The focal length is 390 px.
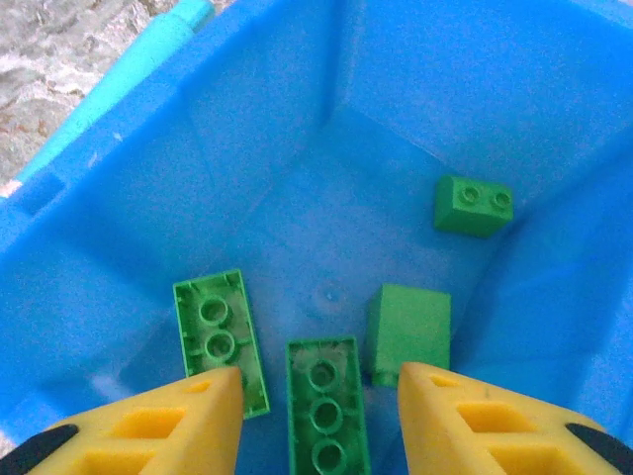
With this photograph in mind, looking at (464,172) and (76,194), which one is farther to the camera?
(464,172)

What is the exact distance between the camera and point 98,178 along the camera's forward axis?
104mm

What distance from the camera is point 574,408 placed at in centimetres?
8.9

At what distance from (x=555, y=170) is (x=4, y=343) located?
22.7 centimetres

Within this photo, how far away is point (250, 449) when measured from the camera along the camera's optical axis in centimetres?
17.6

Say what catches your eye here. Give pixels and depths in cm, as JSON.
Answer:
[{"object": "green lego", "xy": [324, 411], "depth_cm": 16.8}]

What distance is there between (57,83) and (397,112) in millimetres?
214

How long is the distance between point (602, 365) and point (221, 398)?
88 millimetres

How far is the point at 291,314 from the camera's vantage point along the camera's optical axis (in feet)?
0.651

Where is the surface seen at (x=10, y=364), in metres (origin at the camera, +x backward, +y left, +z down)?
(-0.114, 0.092, 0.038)

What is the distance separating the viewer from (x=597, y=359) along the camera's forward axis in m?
0.093

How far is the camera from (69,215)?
0.336 feet

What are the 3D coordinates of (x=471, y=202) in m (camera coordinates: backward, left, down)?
(-0.193, -0.077, -0.018)

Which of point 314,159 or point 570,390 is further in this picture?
point 314,159

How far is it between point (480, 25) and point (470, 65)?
19 millimetres

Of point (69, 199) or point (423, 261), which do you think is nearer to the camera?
point (69, 199)

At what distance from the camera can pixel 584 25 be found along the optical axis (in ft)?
0.454

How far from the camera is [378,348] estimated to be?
16.4 cm
